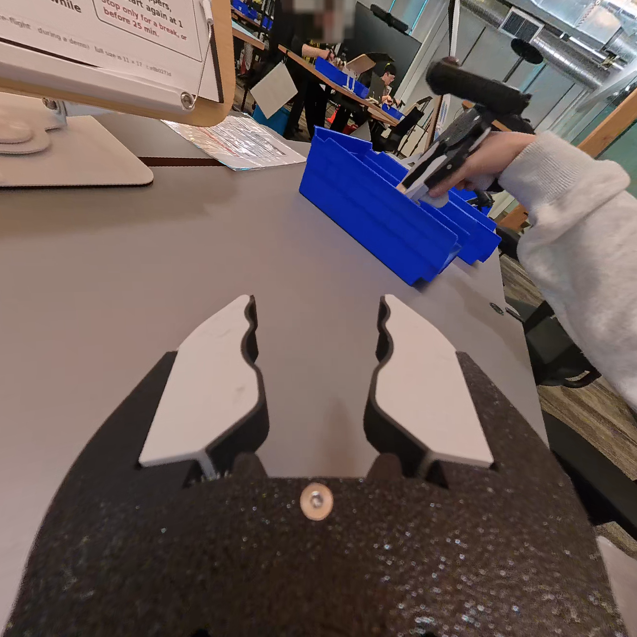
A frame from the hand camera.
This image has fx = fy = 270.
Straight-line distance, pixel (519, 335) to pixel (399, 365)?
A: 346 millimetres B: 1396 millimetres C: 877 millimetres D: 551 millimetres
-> D
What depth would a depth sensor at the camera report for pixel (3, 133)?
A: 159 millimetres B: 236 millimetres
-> B
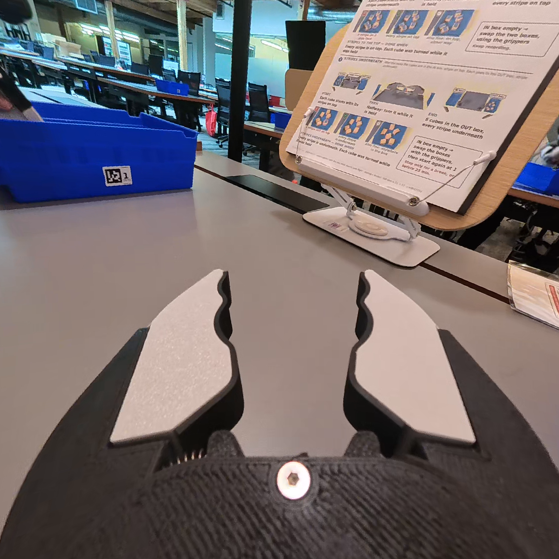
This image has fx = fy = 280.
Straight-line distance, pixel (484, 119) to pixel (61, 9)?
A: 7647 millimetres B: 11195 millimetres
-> A
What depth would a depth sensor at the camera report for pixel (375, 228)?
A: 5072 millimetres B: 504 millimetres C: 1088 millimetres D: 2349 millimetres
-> B
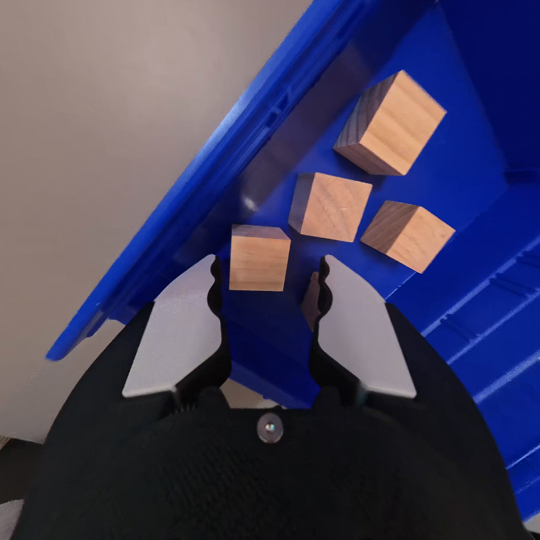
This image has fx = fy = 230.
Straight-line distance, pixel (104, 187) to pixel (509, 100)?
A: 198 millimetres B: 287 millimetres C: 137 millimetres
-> B
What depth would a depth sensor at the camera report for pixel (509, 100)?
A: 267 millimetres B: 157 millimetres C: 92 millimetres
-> B
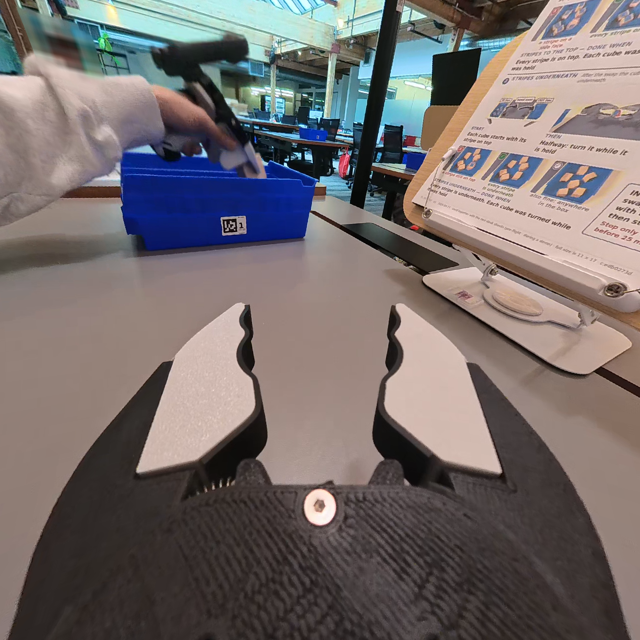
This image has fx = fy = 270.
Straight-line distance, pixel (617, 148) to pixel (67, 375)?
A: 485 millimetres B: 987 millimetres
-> A
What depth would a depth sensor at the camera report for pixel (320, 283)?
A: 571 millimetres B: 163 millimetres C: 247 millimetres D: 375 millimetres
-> D
